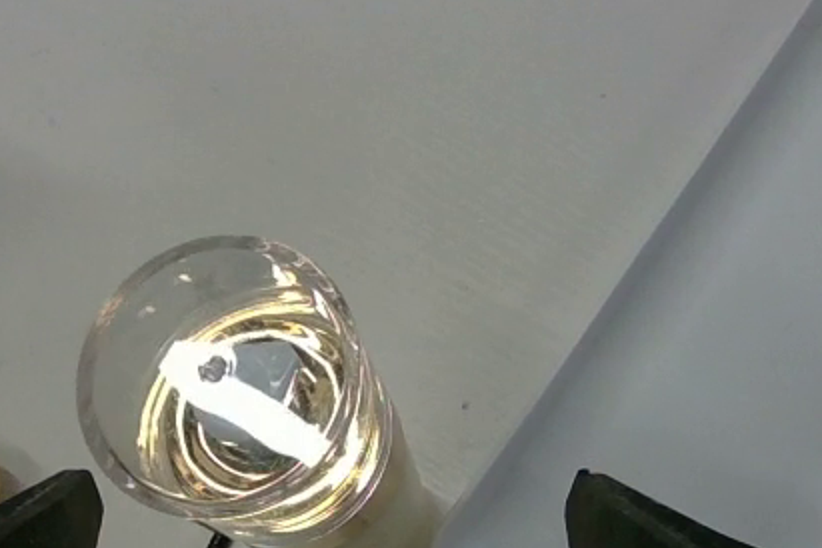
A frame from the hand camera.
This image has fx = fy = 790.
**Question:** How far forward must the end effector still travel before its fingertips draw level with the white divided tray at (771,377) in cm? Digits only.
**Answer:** 8.6

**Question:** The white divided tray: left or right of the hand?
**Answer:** right

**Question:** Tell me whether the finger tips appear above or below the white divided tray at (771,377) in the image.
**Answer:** below

